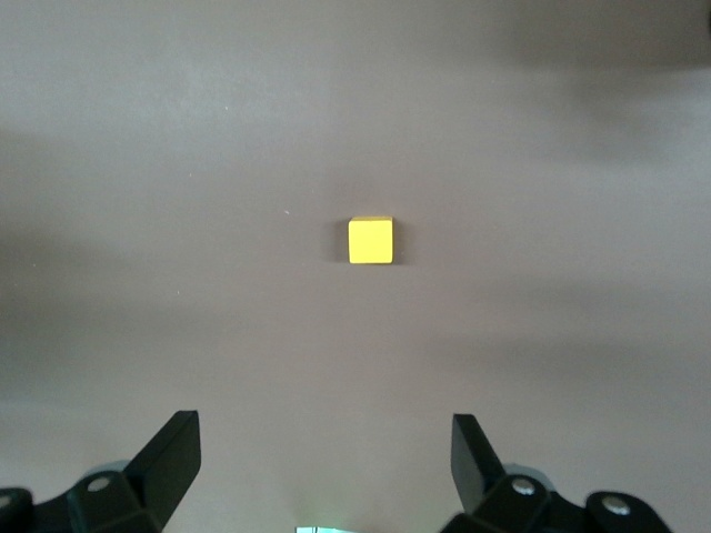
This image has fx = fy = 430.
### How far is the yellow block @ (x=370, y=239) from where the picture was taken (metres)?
Roughly 0.490 meters

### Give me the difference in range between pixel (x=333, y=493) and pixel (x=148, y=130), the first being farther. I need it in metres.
Roughly 0.097 meters

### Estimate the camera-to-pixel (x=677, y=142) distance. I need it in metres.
Roughly 0.484 meters

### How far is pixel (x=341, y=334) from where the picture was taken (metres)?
Roughly 0.574 meters

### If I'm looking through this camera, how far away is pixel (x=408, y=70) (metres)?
Roughly 0.493 meters

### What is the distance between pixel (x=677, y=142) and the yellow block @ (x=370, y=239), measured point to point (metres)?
Roughly 0.365 meters

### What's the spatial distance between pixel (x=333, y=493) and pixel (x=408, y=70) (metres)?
Roughly 0.586 meters

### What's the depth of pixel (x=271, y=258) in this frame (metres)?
Roughly 0.558 meters

